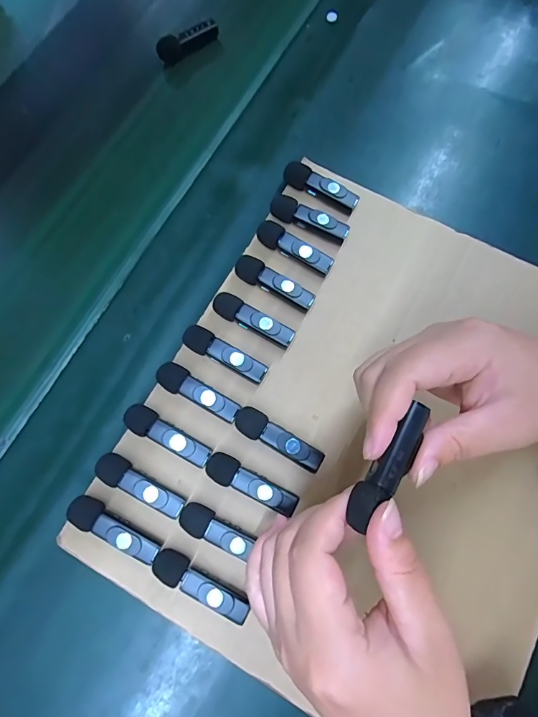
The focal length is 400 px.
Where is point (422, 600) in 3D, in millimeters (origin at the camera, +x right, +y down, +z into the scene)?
(62, 98, 164)

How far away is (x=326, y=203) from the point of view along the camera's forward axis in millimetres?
336

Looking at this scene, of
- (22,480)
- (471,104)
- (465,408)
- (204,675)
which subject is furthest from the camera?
(471,104)

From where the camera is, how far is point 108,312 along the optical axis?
327 mm

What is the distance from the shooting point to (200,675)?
0.254 metres

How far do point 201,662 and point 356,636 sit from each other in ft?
0.503

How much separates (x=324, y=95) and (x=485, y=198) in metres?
0.173

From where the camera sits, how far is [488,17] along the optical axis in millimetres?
420

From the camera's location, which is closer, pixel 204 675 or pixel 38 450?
pixel 204 675

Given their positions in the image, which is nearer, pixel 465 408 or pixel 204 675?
pixel 465 408

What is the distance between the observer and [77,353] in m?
0.319

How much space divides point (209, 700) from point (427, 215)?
1.254 feet

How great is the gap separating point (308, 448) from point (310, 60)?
1.197 feet

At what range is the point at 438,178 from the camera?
34.6cm

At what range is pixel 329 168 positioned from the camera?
0.346 metres

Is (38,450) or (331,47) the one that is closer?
(38,450)

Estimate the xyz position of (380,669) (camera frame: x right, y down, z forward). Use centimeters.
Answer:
(4.1, 11.5, 15.0)

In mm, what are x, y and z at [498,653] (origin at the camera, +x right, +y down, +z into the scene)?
(144, 185, 253)

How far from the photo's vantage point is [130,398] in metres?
0.298

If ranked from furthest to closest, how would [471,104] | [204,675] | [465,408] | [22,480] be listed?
[471,104]
[22,480]
[204,675]
[465,408]

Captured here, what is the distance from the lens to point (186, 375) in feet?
0.952

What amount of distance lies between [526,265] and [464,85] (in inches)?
7.61

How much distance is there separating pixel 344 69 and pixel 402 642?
44.8cm
